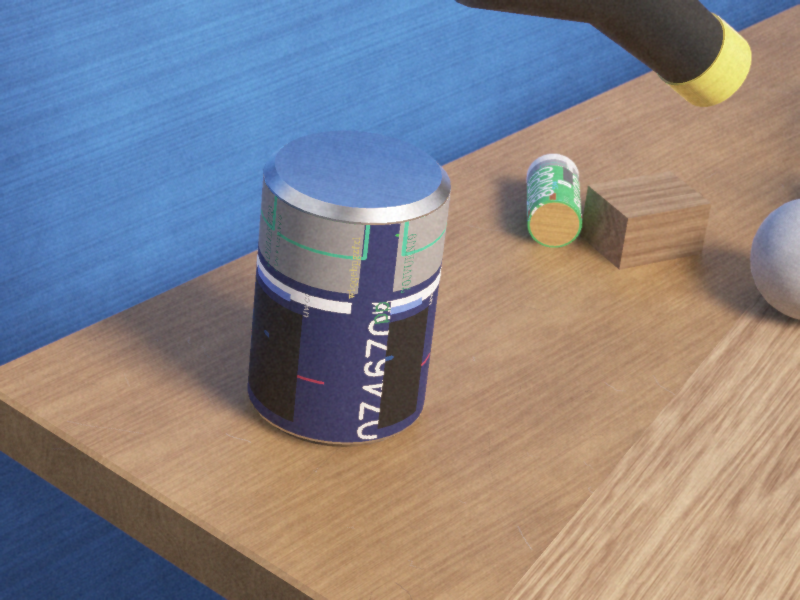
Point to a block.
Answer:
(645, 219)

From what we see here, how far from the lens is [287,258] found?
82.5 centimetres

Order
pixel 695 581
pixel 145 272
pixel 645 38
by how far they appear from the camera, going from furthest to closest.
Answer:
1. pixel 145 272
2. pixel 695 581
3. pixel 645 38

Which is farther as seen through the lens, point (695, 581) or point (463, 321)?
point (463, 321)

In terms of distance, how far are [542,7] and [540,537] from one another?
0.753 ft

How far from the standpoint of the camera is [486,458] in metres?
0.867

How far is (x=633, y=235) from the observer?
1007 millimetres

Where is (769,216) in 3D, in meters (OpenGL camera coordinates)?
(0.170, 0.038, -0.977)

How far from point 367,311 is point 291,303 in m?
0.030

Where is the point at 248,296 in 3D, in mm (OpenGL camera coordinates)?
(-68, 2, -958)

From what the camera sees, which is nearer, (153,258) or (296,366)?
(296,366)

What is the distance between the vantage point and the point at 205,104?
1115mm

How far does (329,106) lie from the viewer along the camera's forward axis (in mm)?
1199

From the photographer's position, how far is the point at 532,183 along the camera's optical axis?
103.9cm

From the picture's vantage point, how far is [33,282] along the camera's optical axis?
1.067 metres

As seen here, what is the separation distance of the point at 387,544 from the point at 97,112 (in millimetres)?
338

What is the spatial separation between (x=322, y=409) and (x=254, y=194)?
13.70 inches

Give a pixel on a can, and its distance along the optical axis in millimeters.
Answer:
[346,286], 820 millimeters

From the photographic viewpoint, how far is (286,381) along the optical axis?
2.789ft
